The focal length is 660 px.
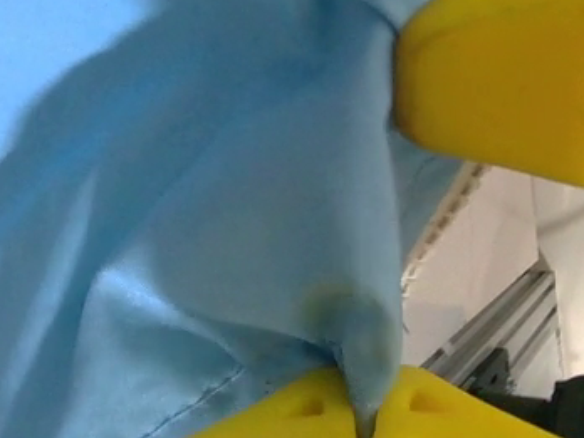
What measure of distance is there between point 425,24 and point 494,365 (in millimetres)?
562

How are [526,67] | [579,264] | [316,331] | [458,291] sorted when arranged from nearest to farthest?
[526,67] < [316,331] < [458,291] < [579,264]

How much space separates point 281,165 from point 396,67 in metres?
0.023

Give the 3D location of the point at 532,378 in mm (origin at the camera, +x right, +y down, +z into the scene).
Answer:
(257, 170, 696)

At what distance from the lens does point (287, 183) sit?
0.089 meters

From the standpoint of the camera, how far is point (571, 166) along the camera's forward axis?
0.072 m

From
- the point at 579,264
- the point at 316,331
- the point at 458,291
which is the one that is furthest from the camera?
the point at 579,264

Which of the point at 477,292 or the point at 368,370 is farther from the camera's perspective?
the point at 477,292

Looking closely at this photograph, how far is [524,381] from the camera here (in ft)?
2.189

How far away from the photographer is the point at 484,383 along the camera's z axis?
55.8 cm

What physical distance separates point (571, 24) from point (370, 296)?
4.1cm

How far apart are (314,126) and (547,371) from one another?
73.6cm

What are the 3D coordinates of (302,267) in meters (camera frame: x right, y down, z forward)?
(0.002, 0.006, 0.089)

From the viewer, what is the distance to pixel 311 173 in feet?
0.284

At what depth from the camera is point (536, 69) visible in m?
0.066

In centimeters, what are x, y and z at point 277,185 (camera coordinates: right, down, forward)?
(-0.2, -0.5, 9.0)

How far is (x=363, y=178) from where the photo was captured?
83mm

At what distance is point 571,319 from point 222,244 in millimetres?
782

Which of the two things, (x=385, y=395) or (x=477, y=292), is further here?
(x=477, y=292)

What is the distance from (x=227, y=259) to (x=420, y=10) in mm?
45

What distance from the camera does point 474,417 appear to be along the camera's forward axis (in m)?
0.078

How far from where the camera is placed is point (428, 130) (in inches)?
2.91

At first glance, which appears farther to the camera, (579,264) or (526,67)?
(579,264)
